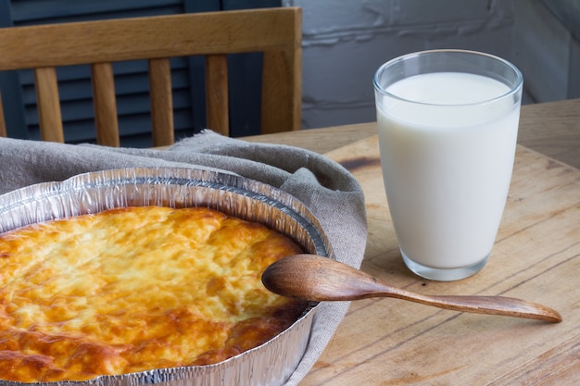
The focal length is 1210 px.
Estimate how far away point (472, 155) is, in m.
0.68
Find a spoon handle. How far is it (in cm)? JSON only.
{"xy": [485, 305], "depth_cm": 67.1}
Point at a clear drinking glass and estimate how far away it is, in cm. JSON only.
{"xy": [447, 155], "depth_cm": 68.5}
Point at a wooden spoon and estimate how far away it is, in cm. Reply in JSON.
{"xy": [365, 285], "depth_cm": 64.2}
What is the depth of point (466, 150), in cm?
68.2
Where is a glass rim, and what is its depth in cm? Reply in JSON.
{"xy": [447, 50], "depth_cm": 73.9}
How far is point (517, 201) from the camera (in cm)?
82.1
